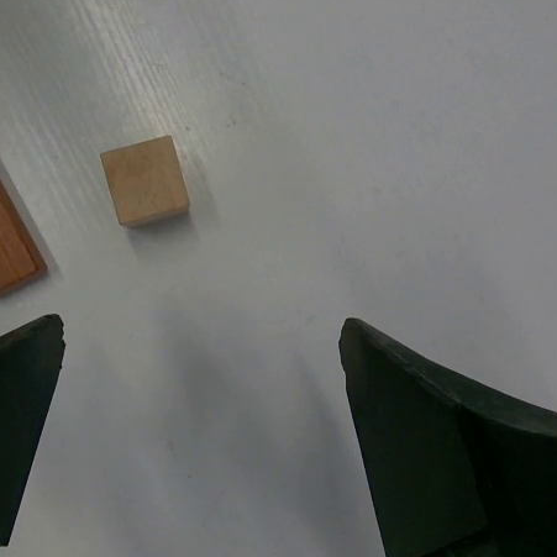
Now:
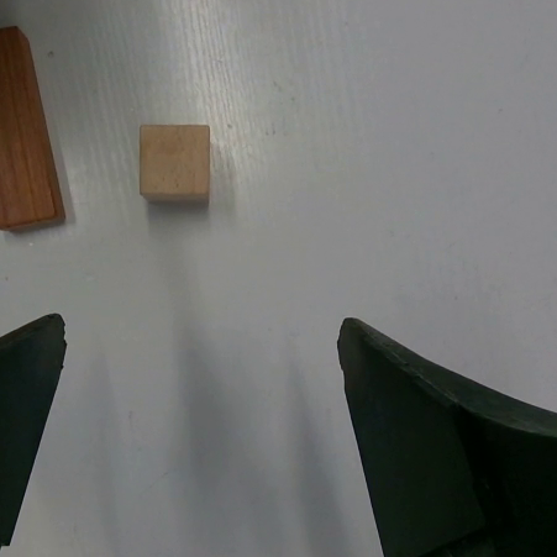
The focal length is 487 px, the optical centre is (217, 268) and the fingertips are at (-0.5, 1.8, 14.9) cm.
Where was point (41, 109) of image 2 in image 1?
out of view
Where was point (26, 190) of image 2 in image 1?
out of view
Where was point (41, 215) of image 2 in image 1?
[22, 273]
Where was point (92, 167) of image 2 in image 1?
[59, 209]
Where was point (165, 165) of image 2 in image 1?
[137, 188]
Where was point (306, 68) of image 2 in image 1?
[249, 48]
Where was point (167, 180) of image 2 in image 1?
[144, 203]
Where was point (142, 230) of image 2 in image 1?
[130, 259]
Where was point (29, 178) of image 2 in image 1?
out of view
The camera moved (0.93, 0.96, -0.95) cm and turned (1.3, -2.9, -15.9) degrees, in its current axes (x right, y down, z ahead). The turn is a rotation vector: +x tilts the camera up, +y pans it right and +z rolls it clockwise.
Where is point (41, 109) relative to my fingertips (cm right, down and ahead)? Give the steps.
Same point in image 1: out of view, so can't triangulate
Depth ~ 22.6 cm
Right of the camera = (x - centre x) * depth / focal length = (41 - 217) * 22.6 / 487 = -8.2 cm
Down from the camera = (y - centre y) * depth / focal length = (109 - 268) * 22.6 / 487 = -7.4 cm
From the fingertips = (right, down, depth) - fingertips = (-8.2, -7.4, 22.6) - (-0.5, 1.8, 14.9) = (-7.7, -9.2, 7.7) cm
Is that point where the fingertips would close? no
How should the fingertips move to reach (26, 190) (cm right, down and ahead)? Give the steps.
Same point in image 1: out of view, so can't triangulate
Depth ~ 22.0 cm
Right of the camera = (x - centre x) * depth / focal length = (26 - 217) * 22.0 / 487 = -8.6 cm
Down from the camera = (y - centre y) * depth / focal length = (190 - 268) * 22.0 / 487 = -3.5 cm
From the fingertips = (right, down, depth) - fingertips = (-8.6, -3.5, 22.0) - (-0.5, 1.8, 14.9) = (-8.1, -5.3, 7.1) cm
Is that point where the fingertips would close? no
